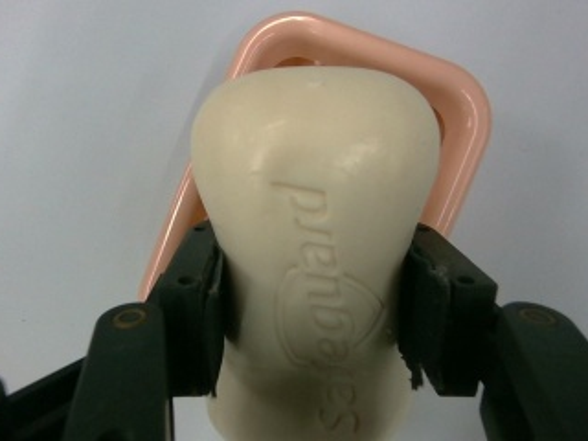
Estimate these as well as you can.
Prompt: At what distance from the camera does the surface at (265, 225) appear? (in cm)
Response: 7.6 centimeters

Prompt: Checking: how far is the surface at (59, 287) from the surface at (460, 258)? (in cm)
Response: 16.5 centimeters

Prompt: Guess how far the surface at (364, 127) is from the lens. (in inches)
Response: 2.9 inches

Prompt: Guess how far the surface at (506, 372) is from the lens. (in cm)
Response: 6.5 centimeters

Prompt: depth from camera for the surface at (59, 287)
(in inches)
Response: 6.7 inches

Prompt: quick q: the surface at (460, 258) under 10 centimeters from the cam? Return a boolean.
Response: True

